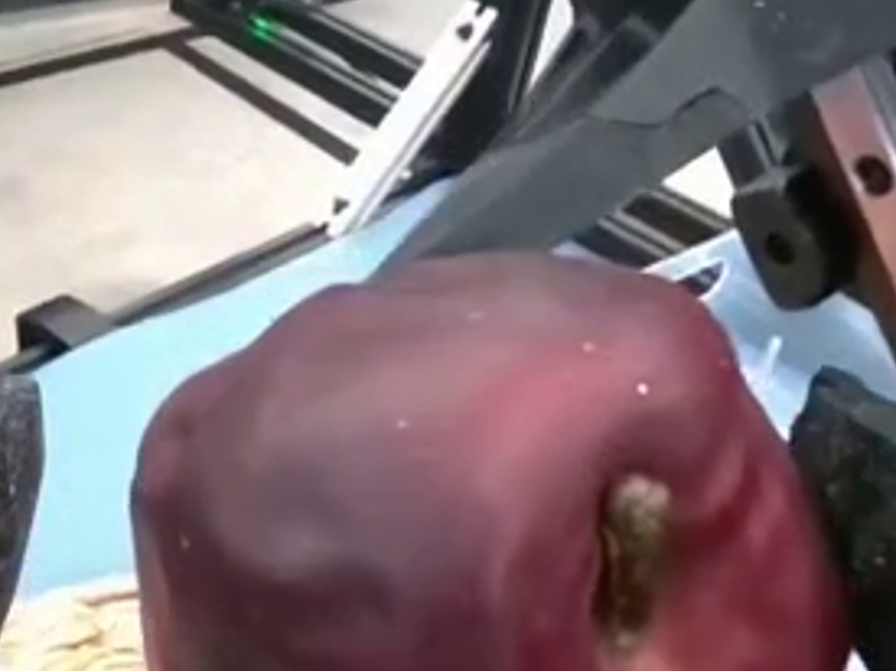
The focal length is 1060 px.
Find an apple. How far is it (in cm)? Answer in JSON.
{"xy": [464, 558], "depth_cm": 7.6}
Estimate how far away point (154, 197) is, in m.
2.03
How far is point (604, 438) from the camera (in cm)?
8.2
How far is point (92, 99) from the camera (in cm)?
233.0
